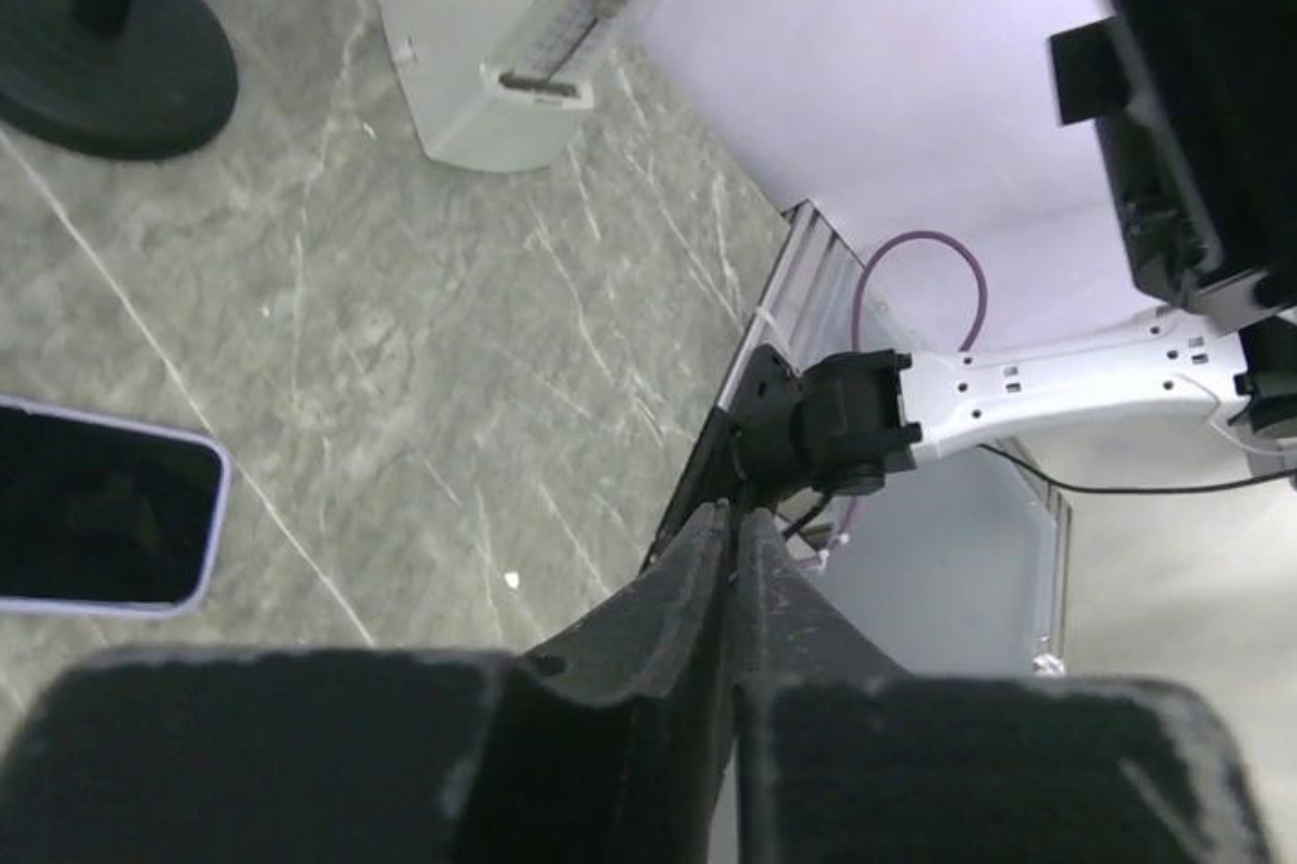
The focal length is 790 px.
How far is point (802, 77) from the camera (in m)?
0.662
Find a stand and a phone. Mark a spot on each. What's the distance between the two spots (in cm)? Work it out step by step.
Stand: at (114, 57), depth: about 34.4 cm
Phone: at (109, 483), depth: about 30.9 cm
Gap in the image plane: about 18.6 cm
Depth gap = 34.4 - 30.9 = 3.5 cm
Total distance = sqrt(gap in the image plane^2 + depth gap^2) = sqrt(18.6^2 + 3.5^2) = 18.9 cm
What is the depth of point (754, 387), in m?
0.628
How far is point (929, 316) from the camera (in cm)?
82.9
